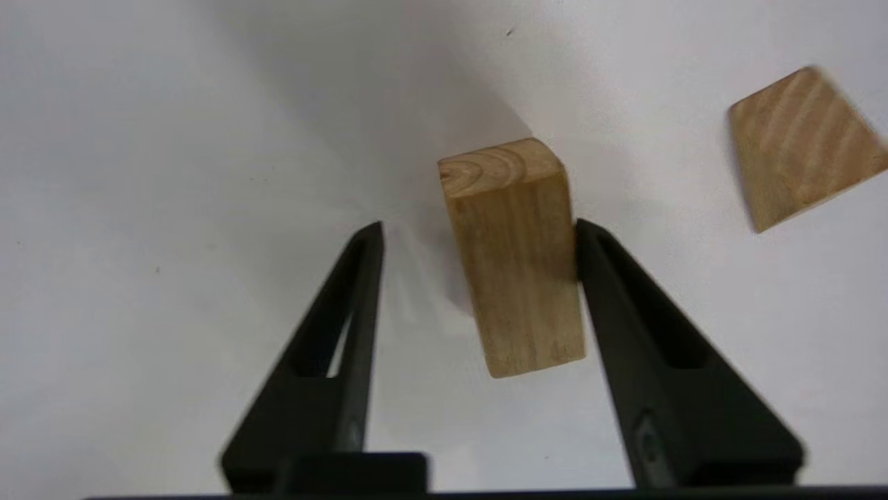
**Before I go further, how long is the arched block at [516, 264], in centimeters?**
My estimate is 6.8 centimeters.

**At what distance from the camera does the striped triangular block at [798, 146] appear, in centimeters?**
About 12.2 centimeters.

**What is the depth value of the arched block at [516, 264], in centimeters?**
The camera is 12.0 centimeters from the arched block at [516, 264].

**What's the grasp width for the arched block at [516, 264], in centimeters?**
That'd be about 3.0 centimeters.

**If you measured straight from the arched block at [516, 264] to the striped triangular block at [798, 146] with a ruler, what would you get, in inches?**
~3.3 inches

